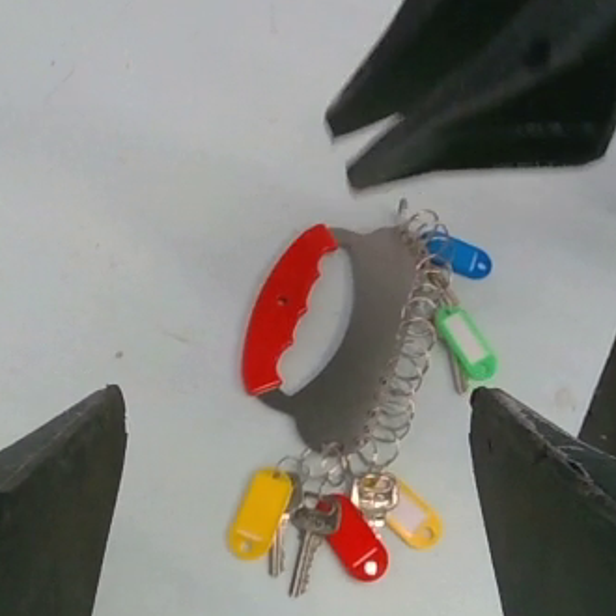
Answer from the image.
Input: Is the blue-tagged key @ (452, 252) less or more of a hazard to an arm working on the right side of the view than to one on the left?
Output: More
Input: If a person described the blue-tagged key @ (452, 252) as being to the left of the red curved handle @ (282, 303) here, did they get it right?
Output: No
